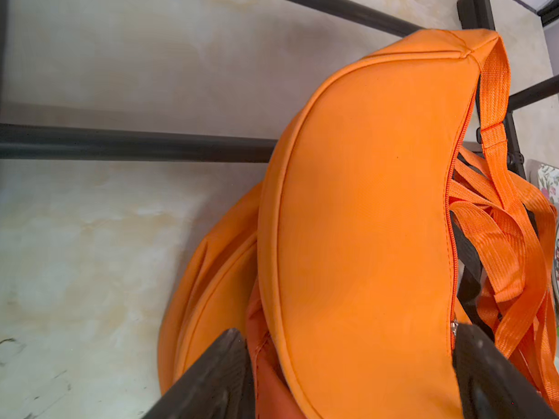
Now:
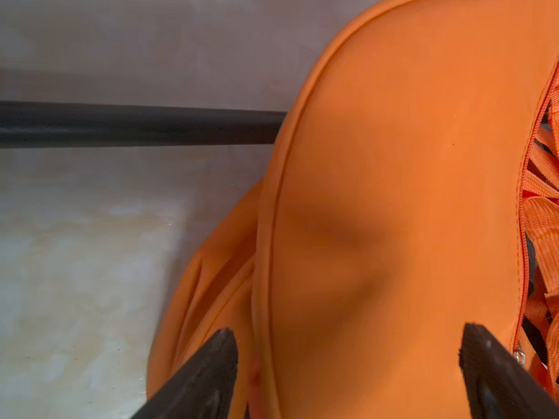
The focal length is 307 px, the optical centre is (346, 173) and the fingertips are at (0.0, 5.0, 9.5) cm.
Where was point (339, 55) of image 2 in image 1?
[319, 101]
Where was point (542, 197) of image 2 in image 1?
[469, 202]
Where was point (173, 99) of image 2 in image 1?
[186, 129]
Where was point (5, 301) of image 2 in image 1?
[58, 275]
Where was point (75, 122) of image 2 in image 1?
[121, 141]
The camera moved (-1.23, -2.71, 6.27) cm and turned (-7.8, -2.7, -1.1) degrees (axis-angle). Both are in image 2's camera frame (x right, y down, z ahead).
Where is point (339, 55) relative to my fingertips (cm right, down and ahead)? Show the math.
Match in image 1: (319, 101)
Lens distortion: small
With the camera's turn undone = (319, 101) rotated by (7.8, 2.7, 1.1) degrees = (335, 55)
Disparity in x = 335 - 339 = -4 px, too small to triangulate
Depth ~ 10.4 cm
Right of the camera ~ -0.2 cm
Down from the camera ~ -3.8 cm
From the fingertips = (right, down, depth) - fingertips = (-0.2, -3.8, 10.4) - (0.0, 5.0, 9.5) = (-0.2, -8.8, 0.9) cm
Between the fingers? no
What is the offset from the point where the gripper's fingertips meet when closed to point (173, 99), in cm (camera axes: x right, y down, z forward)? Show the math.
Match in image 1: (186, 129)
Lens distortion: small
With the camera's turn undone = (186, 129) rotated by (7.8, 2.7, 1.1) degrees = (201, 84)
Disparity in x = 201 - 173 = 28 px
Pixels from centre = 201 - 346 = -145 px
Depth = (focal length * move right - pixels from centre * move ahead) / disparity = (307 * (-1.23) - (-145) * 6.27) / 28 = (-377.61 - (-909.15)) / 28 = 531.54 / 28 = 19.0 cm
Right of the camera ~ -10.7 cm
Down from the camera ~ -4.3 cm
From the fingertips = (right, down, depth) - fingertips = (-10.7, -4.3, 19.0) - (0.0, 5.0, 9.5) = (-10.7, -9.3, 9.5) cm
Between the fingers? no
